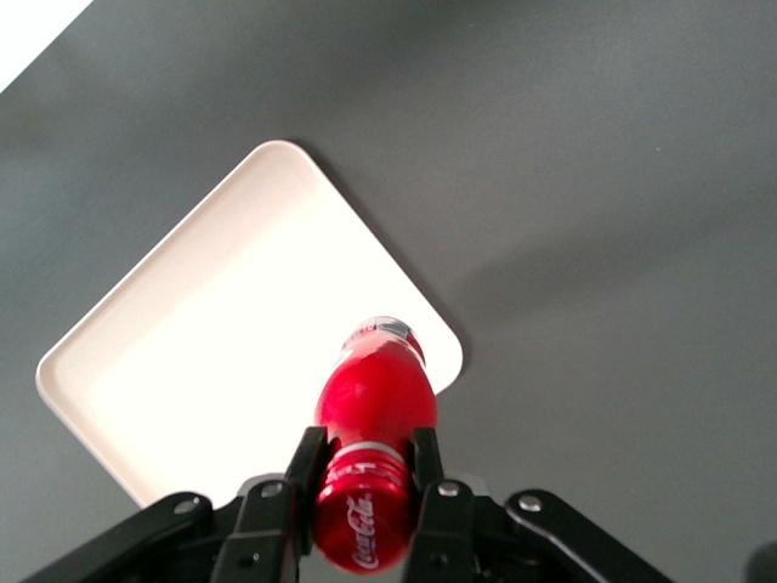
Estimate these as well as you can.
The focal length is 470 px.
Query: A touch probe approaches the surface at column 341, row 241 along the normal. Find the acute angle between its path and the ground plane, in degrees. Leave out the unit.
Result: 90
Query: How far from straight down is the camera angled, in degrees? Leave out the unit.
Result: 14
